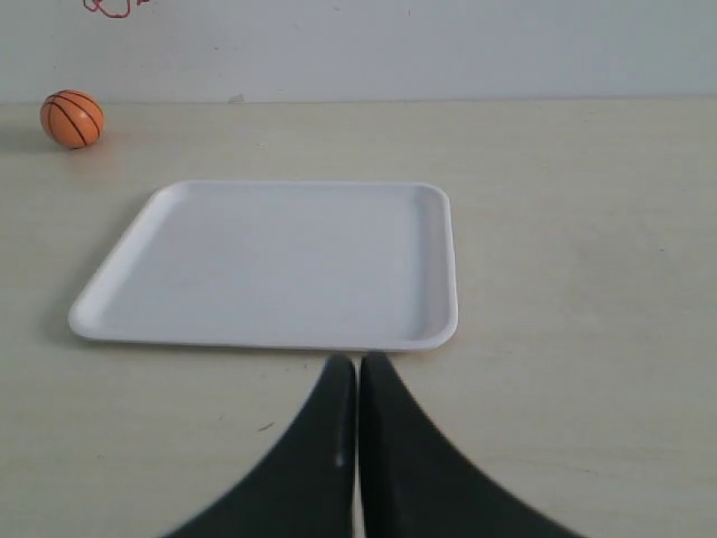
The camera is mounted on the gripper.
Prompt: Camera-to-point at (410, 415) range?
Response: approx. 0.089 metres

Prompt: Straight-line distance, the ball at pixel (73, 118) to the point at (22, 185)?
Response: approx. 0.083 metres

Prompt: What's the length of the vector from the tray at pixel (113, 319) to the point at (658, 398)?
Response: approx. 0.344 metres

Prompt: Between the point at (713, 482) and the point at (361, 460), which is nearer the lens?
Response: the point at (361, 460)

